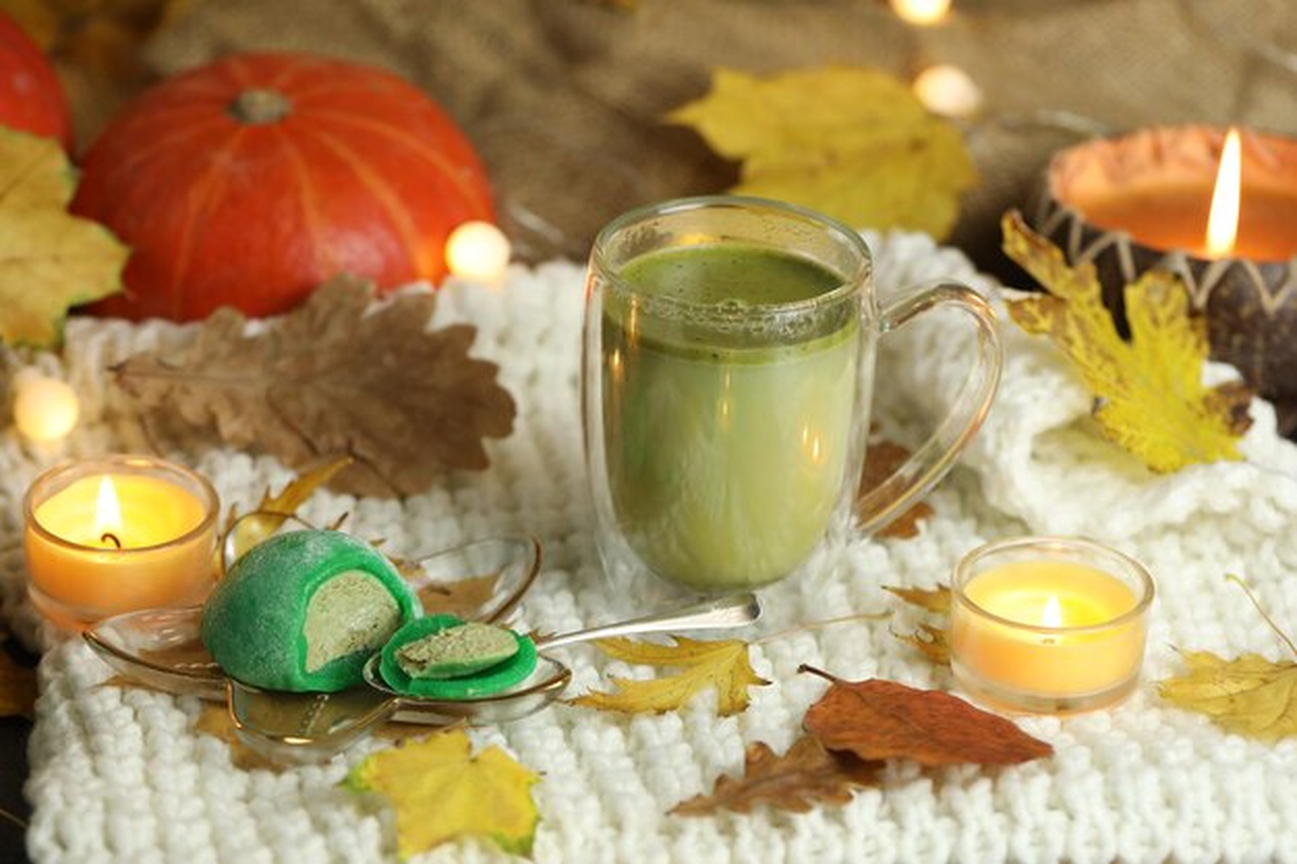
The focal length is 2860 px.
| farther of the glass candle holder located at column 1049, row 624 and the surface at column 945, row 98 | The surface at column 945, row 98 |
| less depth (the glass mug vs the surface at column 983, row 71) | The glass mug |
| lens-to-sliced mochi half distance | 28.0in |
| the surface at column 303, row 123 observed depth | 36.9in |
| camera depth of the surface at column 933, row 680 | 29.3in |
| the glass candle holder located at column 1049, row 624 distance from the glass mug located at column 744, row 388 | 3.9in |
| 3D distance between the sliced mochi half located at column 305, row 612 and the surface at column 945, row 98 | 17.1in |
